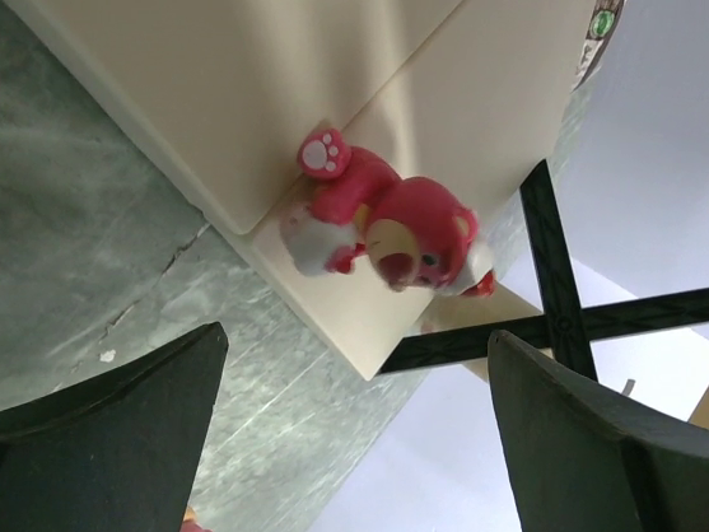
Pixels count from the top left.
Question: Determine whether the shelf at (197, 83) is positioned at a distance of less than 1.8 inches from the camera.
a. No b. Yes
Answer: a

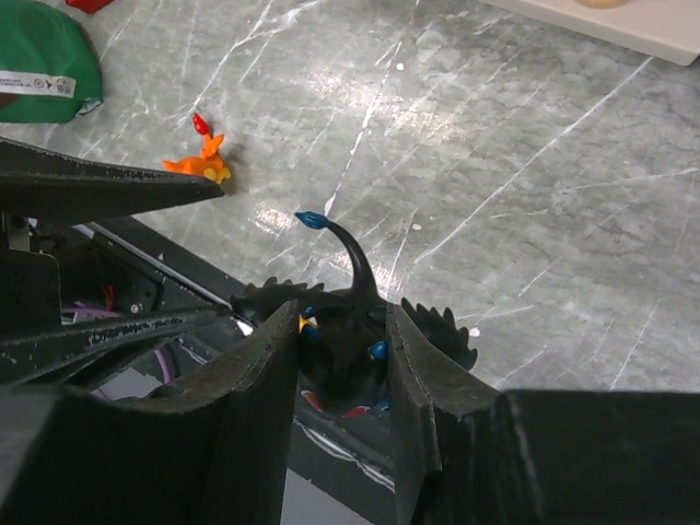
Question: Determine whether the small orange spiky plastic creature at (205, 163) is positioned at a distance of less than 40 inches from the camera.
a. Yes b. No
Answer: a

